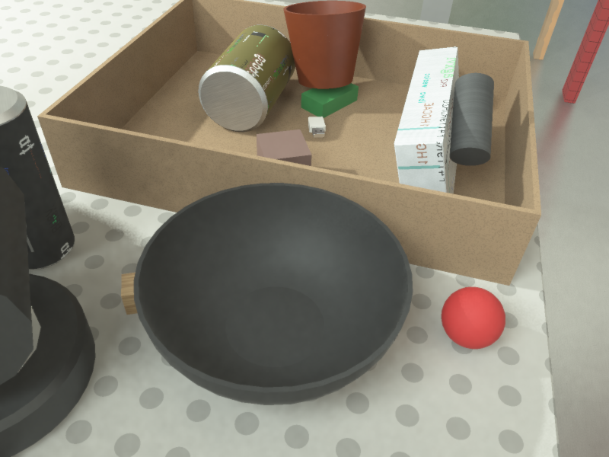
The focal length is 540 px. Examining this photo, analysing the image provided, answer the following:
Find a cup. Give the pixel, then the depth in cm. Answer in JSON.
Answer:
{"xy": [325, 41], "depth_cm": 54.5}

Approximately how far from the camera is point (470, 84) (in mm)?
450

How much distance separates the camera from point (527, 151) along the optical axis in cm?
44.6

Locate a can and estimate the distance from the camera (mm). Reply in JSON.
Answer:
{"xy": [247, 78], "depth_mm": 516}

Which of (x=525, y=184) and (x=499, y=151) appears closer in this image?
(x=525, y=184)

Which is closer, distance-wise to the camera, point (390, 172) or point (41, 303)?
point (41, 303)

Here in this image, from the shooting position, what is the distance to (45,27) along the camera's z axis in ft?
2.440

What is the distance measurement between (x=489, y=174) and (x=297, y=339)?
0.274 metres

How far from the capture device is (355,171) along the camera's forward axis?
52.3 centimetres

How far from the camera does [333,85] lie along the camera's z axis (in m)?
0.577

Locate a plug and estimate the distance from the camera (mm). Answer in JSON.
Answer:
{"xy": [317, 126], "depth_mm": 565}

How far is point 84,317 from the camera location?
350mm

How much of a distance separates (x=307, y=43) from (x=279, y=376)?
349mm

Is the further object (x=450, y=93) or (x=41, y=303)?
(x=450, y=93)

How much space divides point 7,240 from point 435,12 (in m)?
2.521

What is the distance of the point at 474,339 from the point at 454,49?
0.965ft

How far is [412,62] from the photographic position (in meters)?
0.633

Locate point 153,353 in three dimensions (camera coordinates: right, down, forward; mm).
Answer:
(-104, 86, 368)

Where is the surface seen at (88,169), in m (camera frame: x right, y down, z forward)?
(-0.188, -0.051, 0.468)

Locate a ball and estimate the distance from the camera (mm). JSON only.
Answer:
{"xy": [473, 317], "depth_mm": 354}

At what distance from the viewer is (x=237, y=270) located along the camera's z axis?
412 millimetres
